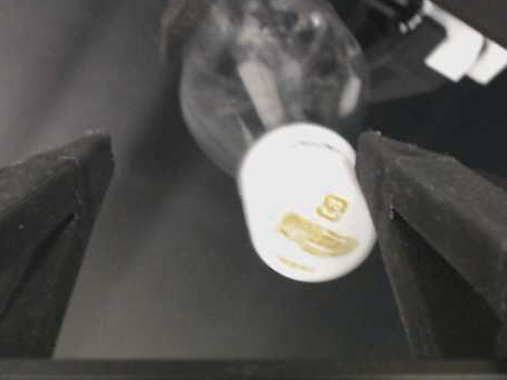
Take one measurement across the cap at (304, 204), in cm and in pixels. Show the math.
Actual size ~ 4.0 cm
Edge pixels: (284, 125), (324, 280)
Size in the image = sqrt((324 - 284)**2 + (280 - 125)**2) = 160 px
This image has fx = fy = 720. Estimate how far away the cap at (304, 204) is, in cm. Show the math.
Depth = focal length * actual size / size in the image = 720 * 4.0 / 160 = 18.0 cm
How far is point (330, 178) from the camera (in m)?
0.170
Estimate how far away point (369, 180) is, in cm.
14.4
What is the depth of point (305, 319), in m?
0.425
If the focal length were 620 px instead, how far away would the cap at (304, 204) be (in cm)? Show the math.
Depth = focal length * actual size / size in the image = 620 * 4.0 / 160 = 15.5 cm
